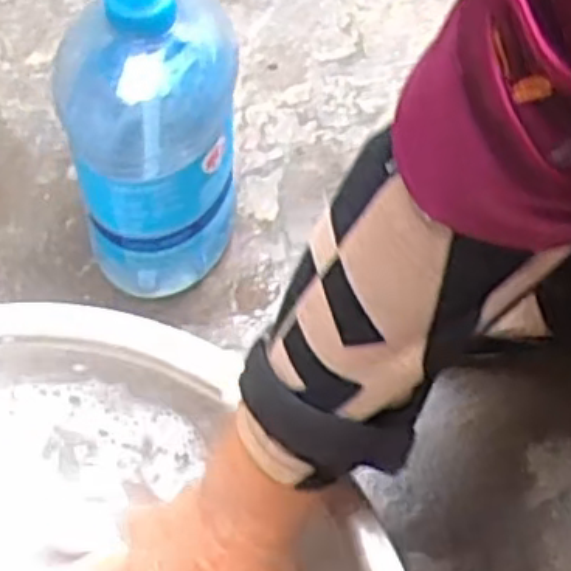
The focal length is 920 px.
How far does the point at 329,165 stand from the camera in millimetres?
683

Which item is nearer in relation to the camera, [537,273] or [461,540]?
[537,273]

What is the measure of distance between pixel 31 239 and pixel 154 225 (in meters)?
0.14

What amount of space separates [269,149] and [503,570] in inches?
13.02

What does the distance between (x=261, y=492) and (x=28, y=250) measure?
32.9cm

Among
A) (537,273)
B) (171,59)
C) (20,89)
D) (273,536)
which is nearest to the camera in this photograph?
(537,273)

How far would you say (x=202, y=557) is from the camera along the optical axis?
1.331 ft

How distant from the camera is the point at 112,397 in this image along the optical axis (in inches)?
20.33

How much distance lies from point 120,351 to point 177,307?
0.440ft

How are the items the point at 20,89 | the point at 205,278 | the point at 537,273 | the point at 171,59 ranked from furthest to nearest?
the point at 20,89, the point at 205,278, the point at 171,59, the point at 537,273

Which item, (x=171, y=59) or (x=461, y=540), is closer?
(x=171, y=59)

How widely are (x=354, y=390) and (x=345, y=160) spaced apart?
1.276 feet

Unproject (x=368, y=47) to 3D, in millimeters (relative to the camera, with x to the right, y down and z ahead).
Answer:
(69, -196, 744)

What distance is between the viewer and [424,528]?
21.98 inches

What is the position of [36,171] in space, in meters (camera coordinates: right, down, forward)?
(-0.183, -0.084, 0.668)

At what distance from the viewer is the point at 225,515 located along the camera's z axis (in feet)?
1.28

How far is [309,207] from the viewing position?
66.2 cm

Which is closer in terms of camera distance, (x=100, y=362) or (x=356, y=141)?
(x=100, y=362)

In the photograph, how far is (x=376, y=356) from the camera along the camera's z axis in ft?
1.02

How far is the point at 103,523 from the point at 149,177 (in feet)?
0.63

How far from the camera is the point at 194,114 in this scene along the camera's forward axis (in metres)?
0.48

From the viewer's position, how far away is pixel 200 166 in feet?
1.71

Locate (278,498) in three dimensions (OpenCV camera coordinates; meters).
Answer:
(-0.003, 0.084, 0.375)
